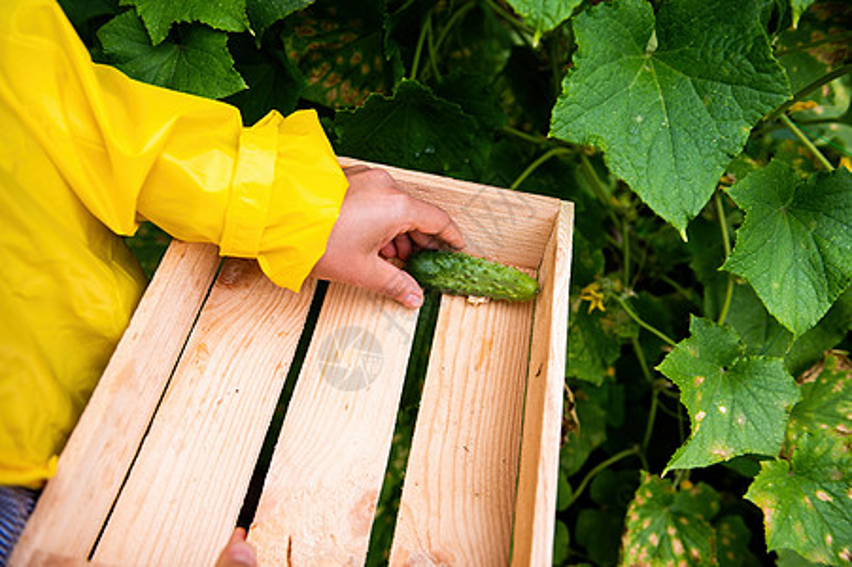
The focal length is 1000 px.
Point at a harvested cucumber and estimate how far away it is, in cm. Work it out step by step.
Location: (469, 276)
Opposite edges: (407, 263), (537, 290)
Span in pixels = √((537 - 407)² + (290 - 263)²) = 133 px
Real span ≈ 9.9 cm
Depth = focal length · real span / span in pixels = 1000 · 9.9 / 133 = 74.4 cm
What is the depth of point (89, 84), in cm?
63.5
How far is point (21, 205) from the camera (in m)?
0.621
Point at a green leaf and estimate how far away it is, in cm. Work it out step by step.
Location: (728, 397)
Opposite edges: (696, 318), (749, 452)
Span in pixels = √((749 - 696)² + (452 - 318)²) = 144 px
Real span ≈ 10.7 cm
Depth = focal length · real span / span in pixels = 1000 · 10.7 / 144 = 74.3 cm
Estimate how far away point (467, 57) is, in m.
1.014
